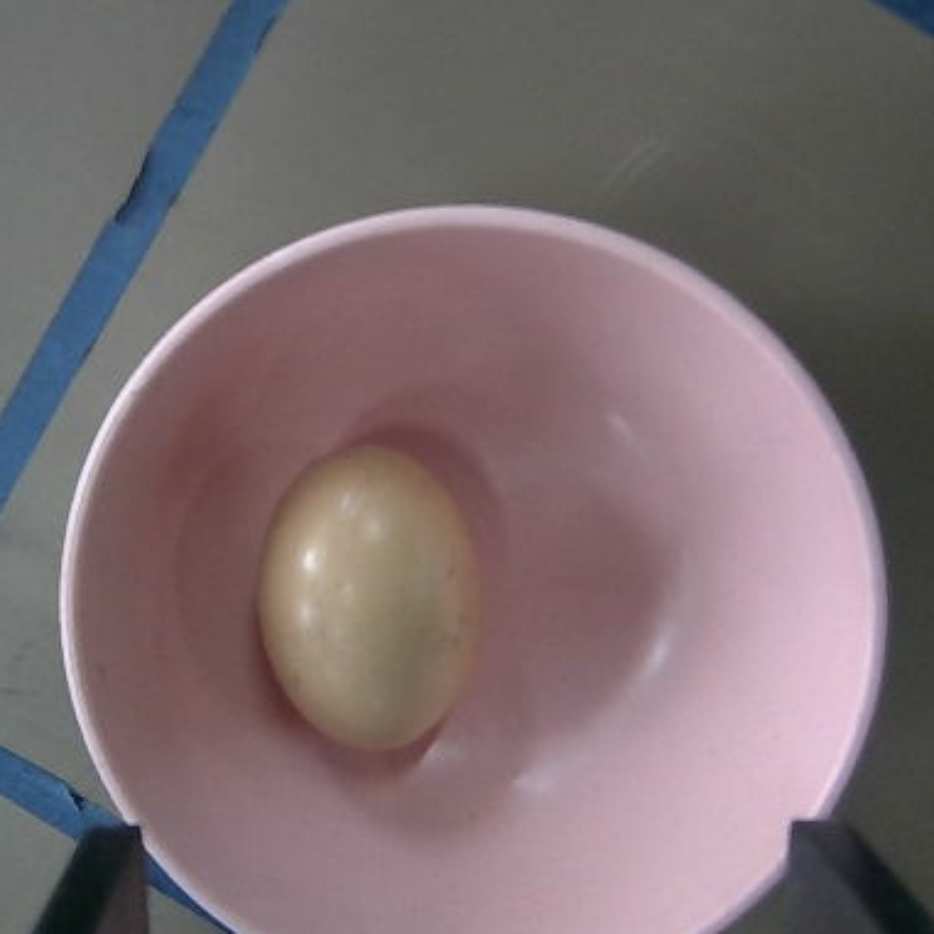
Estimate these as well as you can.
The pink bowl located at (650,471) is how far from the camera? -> The range from the camera to the pink bowl located at (650,471) is 8.7 in.
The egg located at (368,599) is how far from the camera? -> The range from the camera to the egg located at (368,599) is 8.2 in.
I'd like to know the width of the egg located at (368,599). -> A grasp on the egg located at (368,599) requires a jaw opening of about 1.7 in.
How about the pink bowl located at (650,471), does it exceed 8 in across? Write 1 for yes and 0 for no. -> 0
